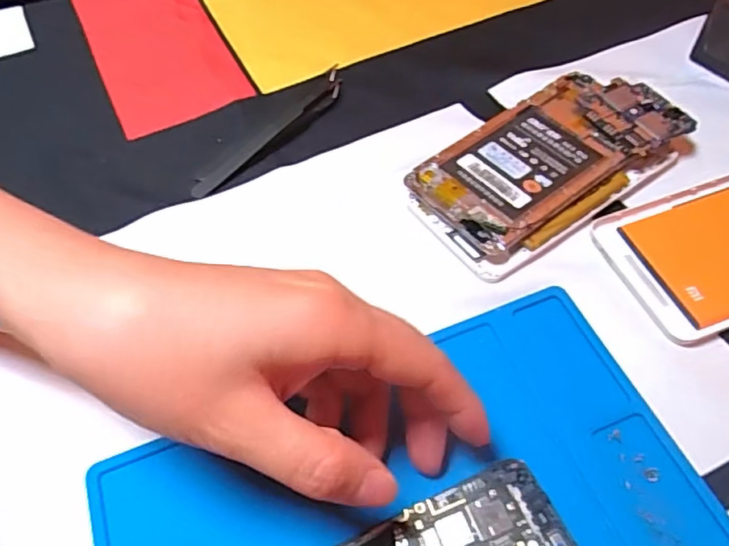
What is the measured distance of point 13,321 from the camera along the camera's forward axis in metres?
0.182

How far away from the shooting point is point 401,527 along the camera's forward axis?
8.93 inches

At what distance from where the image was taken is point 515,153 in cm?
33.2

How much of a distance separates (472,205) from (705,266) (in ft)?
0.376

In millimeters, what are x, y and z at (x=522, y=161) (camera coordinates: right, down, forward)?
(86, -61, 328)

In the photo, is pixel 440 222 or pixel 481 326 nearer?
pixel 481 326

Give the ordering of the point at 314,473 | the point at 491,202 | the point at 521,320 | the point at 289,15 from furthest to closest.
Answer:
the point at 289,15, the point at 491,202, the point at 521,320, the point at 314,473

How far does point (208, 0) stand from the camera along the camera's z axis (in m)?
0.461

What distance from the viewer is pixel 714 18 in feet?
1.214

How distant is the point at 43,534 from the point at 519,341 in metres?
0.211

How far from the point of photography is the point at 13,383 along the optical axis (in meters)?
0.277

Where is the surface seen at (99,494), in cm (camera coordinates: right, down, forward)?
(-10.8, 9.0, 24.5)

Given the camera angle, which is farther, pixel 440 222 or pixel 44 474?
pixel 440 222

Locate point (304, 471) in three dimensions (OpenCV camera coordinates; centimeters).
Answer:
(-1.8, 5.9, 17.8)

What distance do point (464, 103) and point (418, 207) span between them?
0.304ft

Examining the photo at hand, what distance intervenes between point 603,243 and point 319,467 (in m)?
0.198

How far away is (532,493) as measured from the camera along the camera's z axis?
23.5 cm

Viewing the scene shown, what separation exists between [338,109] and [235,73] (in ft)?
0.265

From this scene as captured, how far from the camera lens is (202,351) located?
0.176 metres

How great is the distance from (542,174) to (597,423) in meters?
0.134

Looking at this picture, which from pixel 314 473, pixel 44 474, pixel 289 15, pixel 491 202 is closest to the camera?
pixel 314 473

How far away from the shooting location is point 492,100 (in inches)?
14.91
